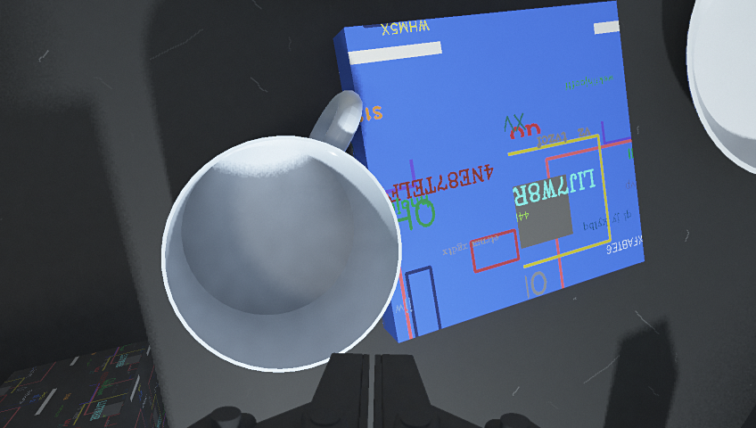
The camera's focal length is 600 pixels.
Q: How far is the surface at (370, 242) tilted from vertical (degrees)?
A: 1
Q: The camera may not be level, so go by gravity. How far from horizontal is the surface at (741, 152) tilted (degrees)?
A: 45
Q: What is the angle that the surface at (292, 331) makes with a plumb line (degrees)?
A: 1
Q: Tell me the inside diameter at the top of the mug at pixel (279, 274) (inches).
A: 3
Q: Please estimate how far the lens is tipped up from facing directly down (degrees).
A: 16
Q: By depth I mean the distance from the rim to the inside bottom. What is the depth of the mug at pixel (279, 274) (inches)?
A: 3
